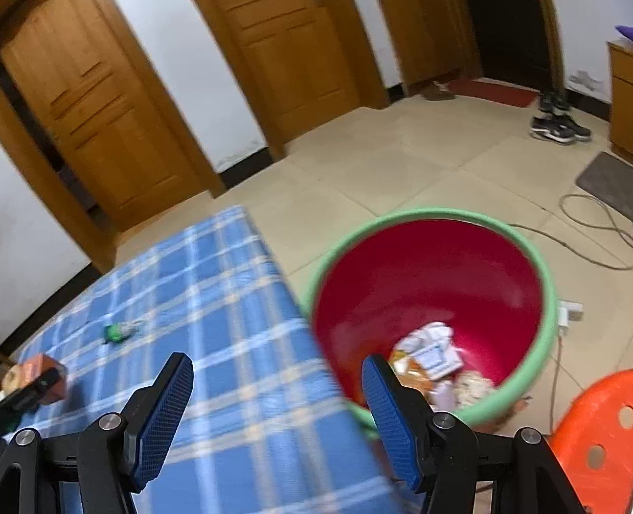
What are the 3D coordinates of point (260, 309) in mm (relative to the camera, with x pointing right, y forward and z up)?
(-54, 298, -50)

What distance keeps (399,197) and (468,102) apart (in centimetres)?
119.5

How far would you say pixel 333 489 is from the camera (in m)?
0.161

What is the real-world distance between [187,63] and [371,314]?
1.678 m

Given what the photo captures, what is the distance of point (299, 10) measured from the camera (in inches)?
65.40

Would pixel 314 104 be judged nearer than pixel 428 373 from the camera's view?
No

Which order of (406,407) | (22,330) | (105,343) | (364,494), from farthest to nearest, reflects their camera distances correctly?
(22,330), (105,343), (364,494), (406,407)

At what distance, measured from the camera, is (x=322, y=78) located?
2002mm

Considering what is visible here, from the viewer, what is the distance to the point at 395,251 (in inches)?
14.75

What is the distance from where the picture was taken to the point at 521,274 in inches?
10.55

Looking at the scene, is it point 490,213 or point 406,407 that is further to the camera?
point 490,213

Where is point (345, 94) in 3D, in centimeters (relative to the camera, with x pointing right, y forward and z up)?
(24.2, 214.3, 121.1)

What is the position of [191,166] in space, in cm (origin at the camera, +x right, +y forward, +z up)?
(-79.3, 188.6, 59.8)

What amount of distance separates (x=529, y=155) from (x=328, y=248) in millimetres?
1100

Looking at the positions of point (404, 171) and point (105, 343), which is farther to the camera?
point (404, 171)

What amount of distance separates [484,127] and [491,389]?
5.361ft

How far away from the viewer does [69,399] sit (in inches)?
10.98

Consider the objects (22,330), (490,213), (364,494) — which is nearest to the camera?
(364,494)

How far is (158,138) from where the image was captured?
170.8 centimetres

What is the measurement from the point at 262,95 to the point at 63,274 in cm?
171.6

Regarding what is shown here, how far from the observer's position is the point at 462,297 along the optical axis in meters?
0.396

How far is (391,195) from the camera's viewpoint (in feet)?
4.321

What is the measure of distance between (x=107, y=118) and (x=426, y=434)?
2184 mm
